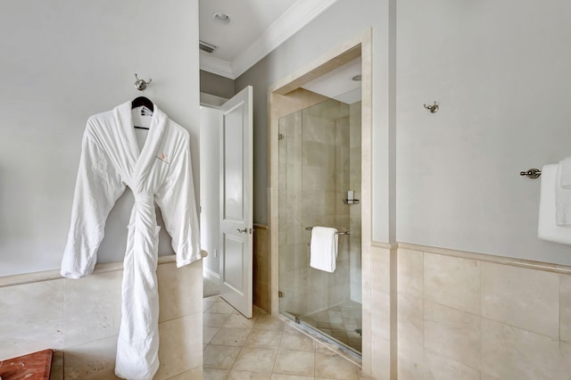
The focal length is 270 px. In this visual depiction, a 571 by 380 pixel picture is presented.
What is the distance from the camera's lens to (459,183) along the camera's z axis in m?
1.45

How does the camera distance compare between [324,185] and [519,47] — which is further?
[324,185]

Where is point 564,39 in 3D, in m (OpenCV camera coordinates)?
(1.17, -0.63, 1.12)

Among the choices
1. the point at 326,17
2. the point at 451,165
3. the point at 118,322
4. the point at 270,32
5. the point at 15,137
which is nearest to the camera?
the point at 15,137

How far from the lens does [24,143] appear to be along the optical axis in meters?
1.05

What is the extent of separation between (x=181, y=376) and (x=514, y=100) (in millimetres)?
2148

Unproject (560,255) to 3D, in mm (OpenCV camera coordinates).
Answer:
(1162, 277, 1126)

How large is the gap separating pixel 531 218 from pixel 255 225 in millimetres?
2262

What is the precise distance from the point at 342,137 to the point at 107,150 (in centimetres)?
191

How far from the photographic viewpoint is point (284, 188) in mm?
2699

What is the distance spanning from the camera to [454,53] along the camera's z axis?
1.46 metres

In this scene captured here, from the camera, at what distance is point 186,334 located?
1413 millimetres

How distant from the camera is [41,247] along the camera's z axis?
42.6 inches

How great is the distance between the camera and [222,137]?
3029 millimetres

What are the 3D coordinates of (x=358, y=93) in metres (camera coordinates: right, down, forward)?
(0.66, -0.88, 2.43)

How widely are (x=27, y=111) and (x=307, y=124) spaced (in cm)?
202

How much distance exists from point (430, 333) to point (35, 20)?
2422 mm

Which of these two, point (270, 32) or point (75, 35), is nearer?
point (75, 35)

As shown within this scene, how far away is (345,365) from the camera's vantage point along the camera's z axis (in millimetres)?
1882

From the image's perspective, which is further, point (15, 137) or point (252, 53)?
point (252, 53)

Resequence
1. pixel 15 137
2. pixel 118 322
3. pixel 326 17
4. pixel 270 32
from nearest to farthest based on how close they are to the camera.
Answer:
pixel 15 137 → pixel 118 322 → pixel 326 17 → pixel 270 32

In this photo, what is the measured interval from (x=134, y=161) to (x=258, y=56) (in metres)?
2.12

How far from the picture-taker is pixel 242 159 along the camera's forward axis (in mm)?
2686
